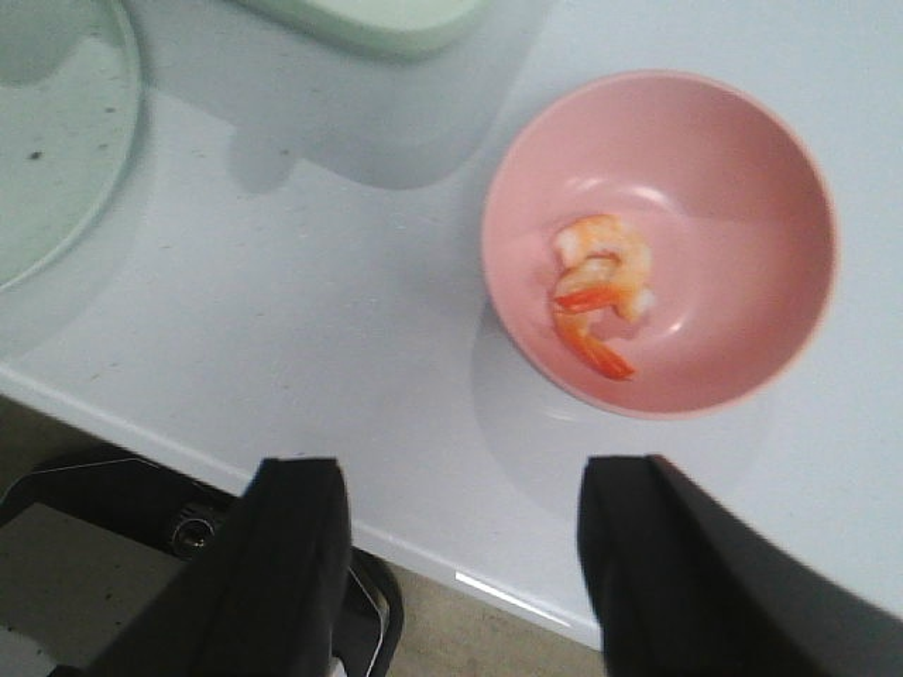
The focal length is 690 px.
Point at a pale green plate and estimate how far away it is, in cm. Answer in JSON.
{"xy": [71, 71], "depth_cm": 31.7}
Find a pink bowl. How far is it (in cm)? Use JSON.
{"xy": [675, 154], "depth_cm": 29.7}
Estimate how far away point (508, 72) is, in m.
0.334
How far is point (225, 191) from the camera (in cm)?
31.6
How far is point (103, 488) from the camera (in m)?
0.937
